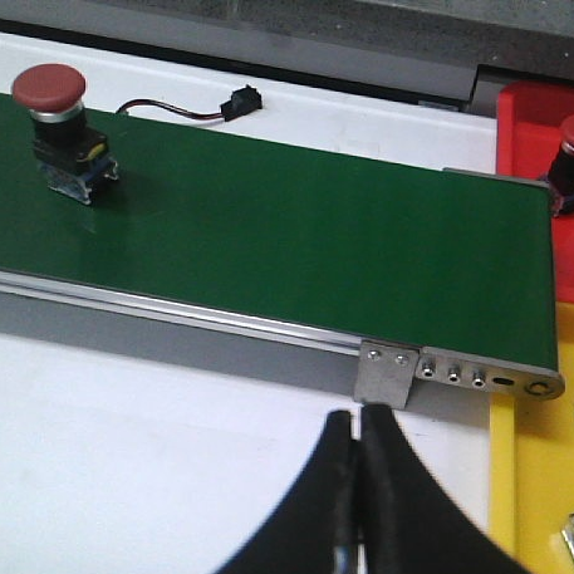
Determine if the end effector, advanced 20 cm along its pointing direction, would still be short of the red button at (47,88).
Yes.
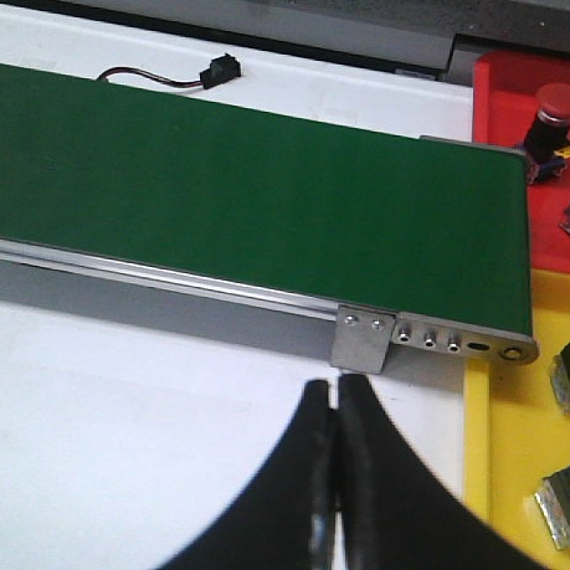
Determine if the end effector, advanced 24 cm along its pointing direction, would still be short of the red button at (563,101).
Yes.
